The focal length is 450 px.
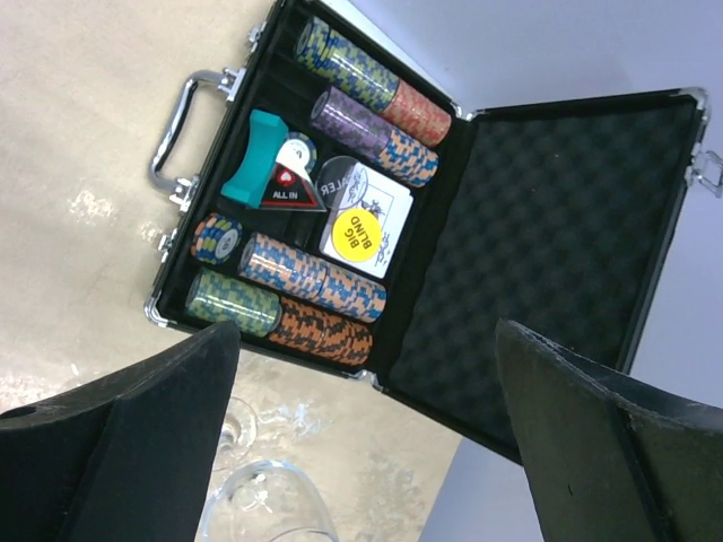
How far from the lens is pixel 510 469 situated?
0.51 metres

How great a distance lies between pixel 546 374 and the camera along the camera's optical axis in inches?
4.23

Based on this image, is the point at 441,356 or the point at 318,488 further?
the point at 318,488

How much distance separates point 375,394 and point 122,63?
380 mm

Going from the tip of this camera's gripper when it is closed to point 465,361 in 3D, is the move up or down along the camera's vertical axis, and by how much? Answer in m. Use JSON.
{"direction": "down", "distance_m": 0.055}

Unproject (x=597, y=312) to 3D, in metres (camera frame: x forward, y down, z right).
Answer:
(0.323, 0.025, 0.166)

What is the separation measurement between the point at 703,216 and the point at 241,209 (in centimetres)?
47.7

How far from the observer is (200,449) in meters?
0.12

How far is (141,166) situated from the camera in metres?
0.35

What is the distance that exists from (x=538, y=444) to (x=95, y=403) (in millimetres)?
100

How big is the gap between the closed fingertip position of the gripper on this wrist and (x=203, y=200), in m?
0.24

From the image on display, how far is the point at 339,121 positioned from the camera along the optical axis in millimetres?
384

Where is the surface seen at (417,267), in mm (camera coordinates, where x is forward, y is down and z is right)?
(444, -11, 47)

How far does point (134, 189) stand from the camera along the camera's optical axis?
0.35m

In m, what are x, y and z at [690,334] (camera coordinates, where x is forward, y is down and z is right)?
(0.430, 0.056, 0.314)

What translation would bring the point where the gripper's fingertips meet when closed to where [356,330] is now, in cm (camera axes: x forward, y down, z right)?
(26.6, 3.1, -1.2)

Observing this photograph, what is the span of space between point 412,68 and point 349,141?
0.13 meters

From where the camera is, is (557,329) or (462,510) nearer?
(557,329)

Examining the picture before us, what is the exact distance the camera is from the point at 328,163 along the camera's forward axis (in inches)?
16.16

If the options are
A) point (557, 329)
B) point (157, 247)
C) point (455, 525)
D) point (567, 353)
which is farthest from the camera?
point (455, 525)

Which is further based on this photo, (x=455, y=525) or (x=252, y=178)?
(x=455, y=525)

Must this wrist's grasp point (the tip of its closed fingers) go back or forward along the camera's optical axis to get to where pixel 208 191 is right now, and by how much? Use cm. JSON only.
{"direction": "forward", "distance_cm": 19.1}

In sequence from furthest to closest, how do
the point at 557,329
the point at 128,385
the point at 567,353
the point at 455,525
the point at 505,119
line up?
1. the point at 455,525
2. the point at 505,119
3. the point at 557,329
4. the point at 567,353
5. the point at 128,385

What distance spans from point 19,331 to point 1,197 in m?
0.10

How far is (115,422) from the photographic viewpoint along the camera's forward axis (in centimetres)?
7.7

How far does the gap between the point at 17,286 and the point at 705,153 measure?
1.643 ft

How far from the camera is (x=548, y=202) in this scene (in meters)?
0.38
